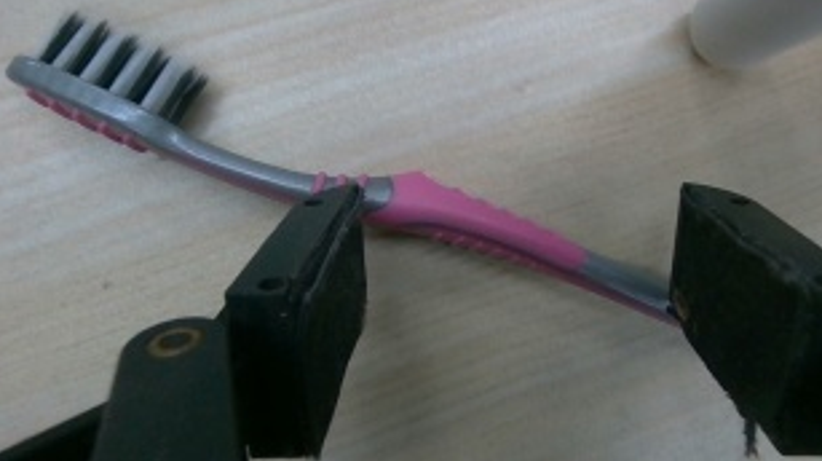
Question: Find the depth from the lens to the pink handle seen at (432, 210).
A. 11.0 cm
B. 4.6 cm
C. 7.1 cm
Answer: A

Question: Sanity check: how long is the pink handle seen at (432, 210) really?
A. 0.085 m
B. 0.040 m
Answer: B

